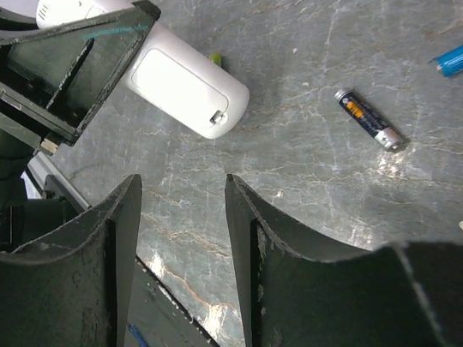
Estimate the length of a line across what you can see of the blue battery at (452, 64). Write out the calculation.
Actual size ≈ 1.1 cm
Opposite edges: (447, 52), (457, 73)
Size in pixels = √((457 - 447)² + (73 - 52)²) = 23 px
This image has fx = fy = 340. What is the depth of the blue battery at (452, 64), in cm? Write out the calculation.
Depth = focal length · actual size / size in pixels = 340 · 1.1 / 23 = 16.3 cm
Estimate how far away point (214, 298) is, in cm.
25.4
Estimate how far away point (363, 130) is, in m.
0.185
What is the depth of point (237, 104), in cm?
21.4
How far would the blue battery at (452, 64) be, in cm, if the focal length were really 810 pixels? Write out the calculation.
Depth = focal length · actual size / size in pixels = 810 · 1.1 / 23 = 38.7 cm
